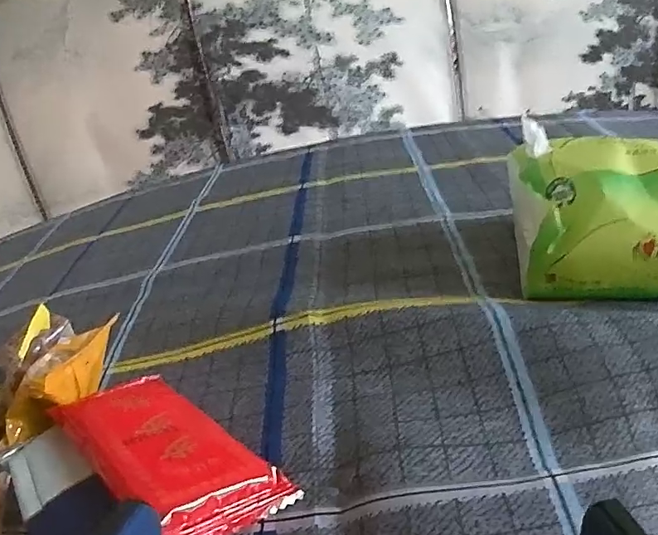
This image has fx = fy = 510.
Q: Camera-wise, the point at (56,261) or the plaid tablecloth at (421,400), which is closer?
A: The plaid tablecloth at (421,400)
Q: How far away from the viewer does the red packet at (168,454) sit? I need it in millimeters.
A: 170 mm
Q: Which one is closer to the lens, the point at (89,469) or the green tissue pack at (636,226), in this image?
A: The point at (89,469)
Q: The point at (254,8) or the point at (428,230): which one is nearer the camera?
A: The point at (428,230)
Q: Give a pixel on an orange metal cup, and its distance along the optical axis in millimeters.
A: I'd need a view that shows the orange metal cup, and this one doesn't.
